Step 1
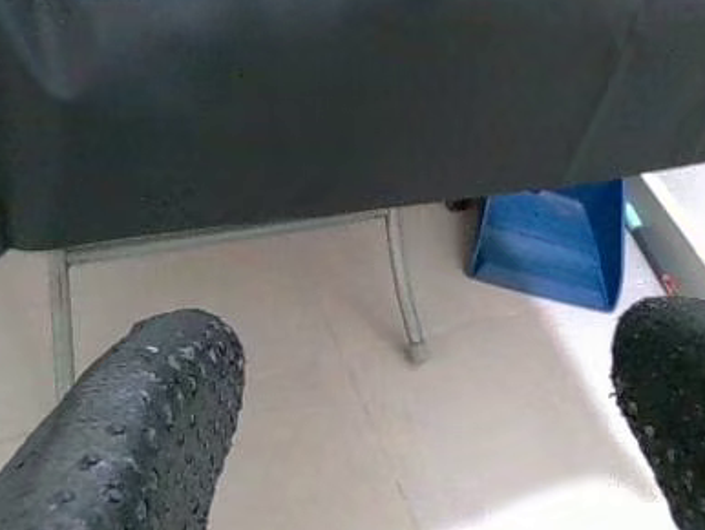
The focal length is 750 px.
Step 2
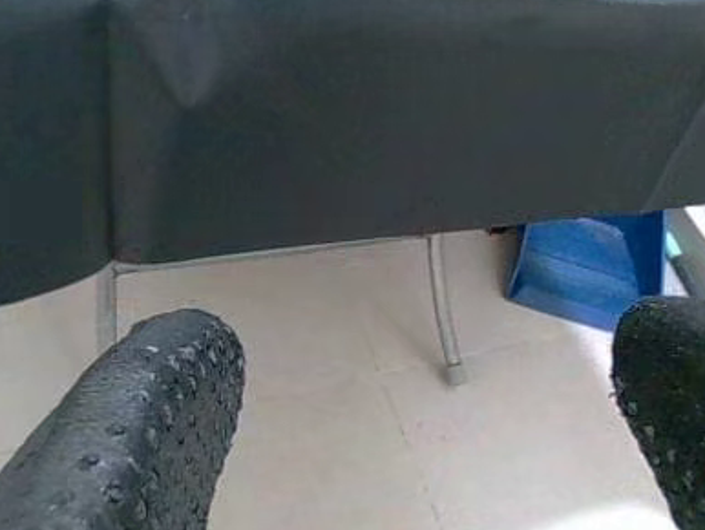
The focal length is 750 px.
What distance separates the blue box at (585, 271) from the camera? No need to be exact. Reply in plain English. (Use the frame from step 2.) Approximately 108 centimetres.
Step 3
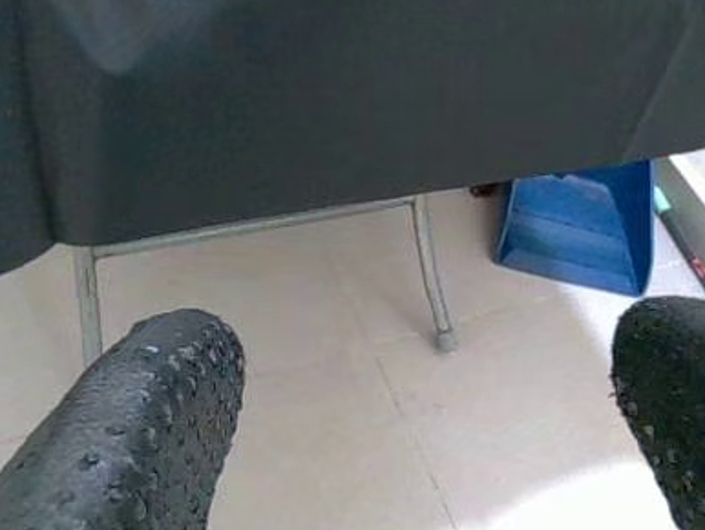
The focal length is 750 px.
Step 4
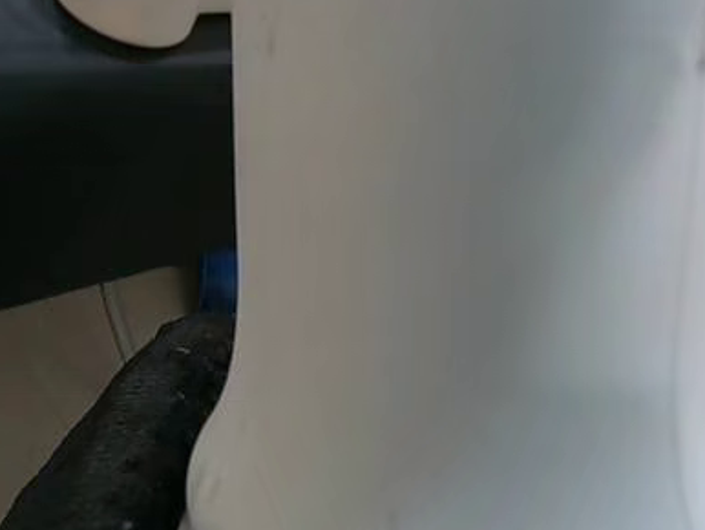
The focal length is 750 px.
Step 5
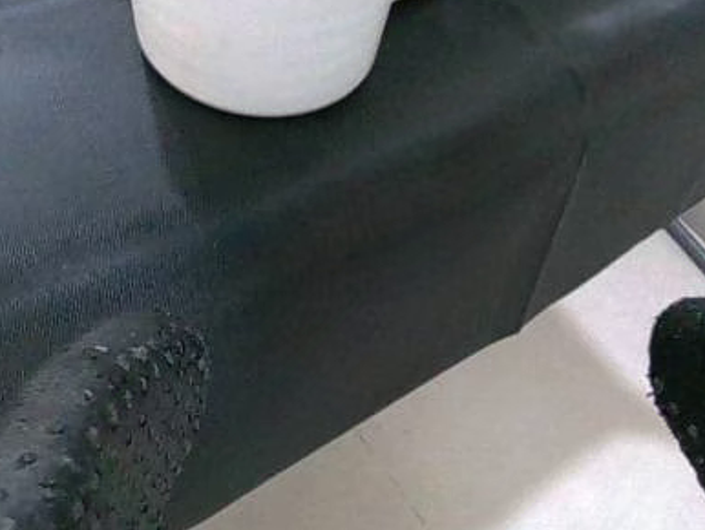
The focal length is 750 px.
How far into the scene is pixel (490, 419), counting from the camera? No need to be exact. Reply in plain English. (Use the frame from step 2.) Looks like 99 centimetres.
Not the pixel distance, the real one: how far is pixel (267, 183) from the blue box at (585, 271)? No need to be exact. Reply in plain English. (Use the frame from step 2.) The distance is about 87 centimetres.
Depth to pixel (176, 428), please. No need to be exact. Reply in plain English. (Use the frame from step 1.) Roughly 8 centimetres from the viewpoint.
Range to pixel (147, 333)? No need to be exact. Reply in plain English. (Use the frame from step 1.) Somewhere near 9 centimetres.
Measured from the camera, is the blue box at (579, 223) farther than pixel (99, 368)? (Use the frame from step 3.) yes
